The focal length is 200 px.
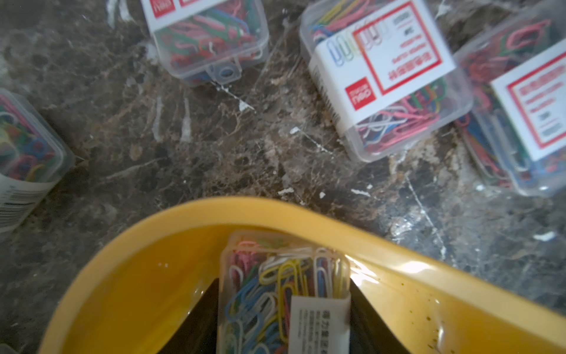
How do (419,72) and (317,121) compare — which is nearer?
(419,72)

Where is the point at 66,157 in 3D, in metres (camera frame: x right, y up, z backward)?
(-0.118, 0.010, -0.109)

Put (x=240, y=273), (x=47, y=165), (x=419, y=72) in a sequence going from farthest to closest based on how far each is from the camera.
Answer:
(x=47, y=165)
(x=419, y=72)
(x=240, y=273)

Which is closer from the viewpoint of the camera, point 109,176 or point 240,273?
point 240,273

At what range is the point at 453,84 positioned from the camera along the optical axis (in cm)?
8.5

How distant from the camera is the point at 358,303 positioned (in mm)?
67

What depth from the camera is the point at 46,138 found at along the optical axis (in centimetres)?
10.5

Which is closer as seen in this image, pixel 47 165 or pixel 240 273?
pixel 240 273

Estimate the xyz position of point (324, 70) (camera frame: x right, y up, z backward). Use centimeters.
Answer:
(1.9, 4.3, -8.7)

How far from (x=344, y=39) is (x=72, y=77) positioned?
152 mm

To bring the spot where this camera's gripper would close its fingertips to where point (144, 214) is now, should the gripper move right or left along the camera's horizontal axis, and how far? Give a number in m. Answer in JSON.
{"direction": "left", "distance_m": 0.078}

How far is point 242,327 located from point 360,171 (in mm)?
87

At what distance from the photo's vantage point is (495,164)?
9.5 centimetres

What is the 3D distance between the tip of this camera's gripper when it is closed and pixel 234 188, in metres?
0.053

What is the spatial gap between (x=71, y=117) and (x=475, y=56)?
212 mm

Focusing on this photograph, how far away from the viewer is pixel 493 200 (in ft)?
0.347

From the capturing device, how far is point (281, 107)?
0.110 m

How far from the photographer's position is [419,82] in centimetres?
8.3

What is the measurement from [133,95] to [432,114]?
155 mm

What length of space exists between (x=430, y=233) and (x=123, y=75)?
191 mm

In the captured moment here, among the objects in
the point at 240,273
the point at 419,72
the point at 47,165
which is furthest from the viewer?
the point at 47,165

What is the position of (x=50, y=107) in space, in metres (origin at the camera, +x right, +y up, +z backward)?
(-0.135, 0.038, -0.116)

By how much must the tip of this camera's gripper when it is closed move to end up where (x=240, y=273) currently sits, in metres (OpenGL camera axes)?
(-0.013, 0.022, 0.033)

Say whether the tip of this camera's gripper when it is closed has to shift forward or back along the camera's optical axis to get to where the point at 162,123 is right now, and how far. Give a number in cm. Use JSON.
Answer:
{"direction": "forward", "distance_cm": 1.8}

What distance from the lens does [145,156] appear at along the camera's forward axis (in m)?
0.113

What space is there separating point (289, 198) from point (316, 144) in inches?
1.24

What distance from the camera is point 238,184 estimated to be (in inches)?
4.37
